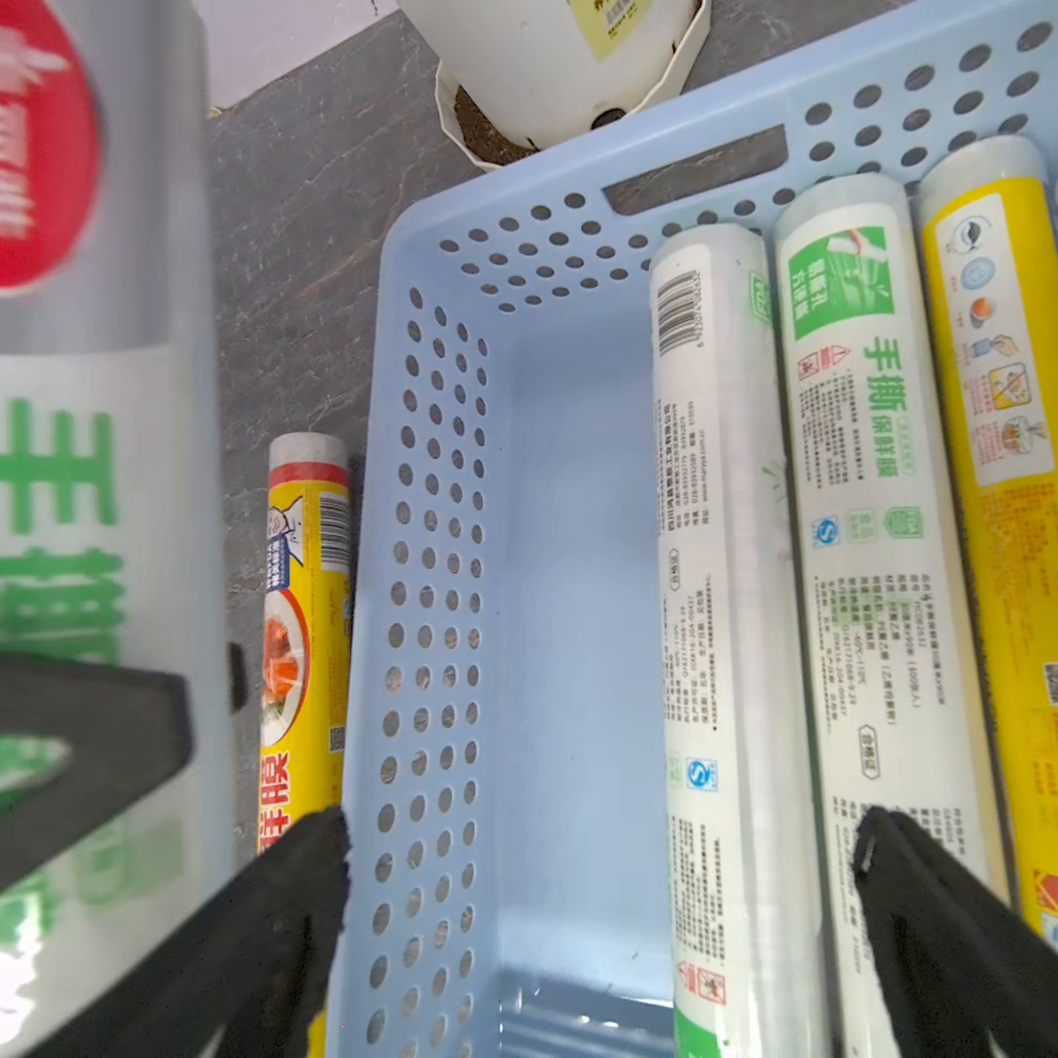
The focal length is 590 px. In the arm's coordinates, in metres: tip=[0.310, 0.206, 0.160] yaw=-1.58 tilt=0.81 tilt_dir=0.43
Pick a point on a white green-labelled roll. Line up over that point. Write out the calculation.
White green-labelled roll: at (742, 828)
Spot straight below the gripper: (726, 774)
Offset right in the picture ≈ 0.004 m
Offset up in the picture ≈ -0.014 m
Picture right, in the arm's axes = (cos(yaw), sin(yaw)) = (cos(-1.58), sin(-1.58)) = (-0.009, -1.000)
Picture up, in the arm's axes = (-sin(yaw), cos(yaw)) = (1.000, -0.009)
Move = offset right · picture right + offset up · picture up = 0.004 · (-0.009, -1.000) + (-0.014) · (1.000, -0.009) = (-0.014, -0.004) m
New position = tip + move = (0.310, 0.206) + (-0.014, -0.004) = (0.296, 0.202) m
Distance to move = √((-0.014)² + (-0.004)²) = 0.015 m
Already lined up (within 0.02 m)? 0.015 < 0.02, so yes
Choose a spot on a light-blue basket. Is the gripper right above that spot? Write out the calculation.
Light-blue basket: at (507, 916)
Spot straight below the gripper: (726, 774)
Offset right in the picture ≈ -0.106 m
Offset up in the picture ≈ -0.066 m
Picture right, in the arm's axes = (cos(yaw), sin(yaw)) = (cos(-1.58), sin(-1.58)) = (-0.009, -1.000)
Picture up, in the arm's axes = (-sin(yaw), cos(yaw)) = (1.000, -0.009)
Move = offset right · picture right + offset up · picture up = -0.106 · (-0.009, -1.000) + (-0.066) · (1.000, -0.009) = (-0.065, 0.107) m
New position = tip + move = (0.310, 0.206) + (-0.065, 0.107) = (0.245, 0.313) m
Distance to move = √((-0.065)² + 0.107²) = 0.125 m
Lined up (within 0.02 m)? 0.125 ≥ 0.02, so no
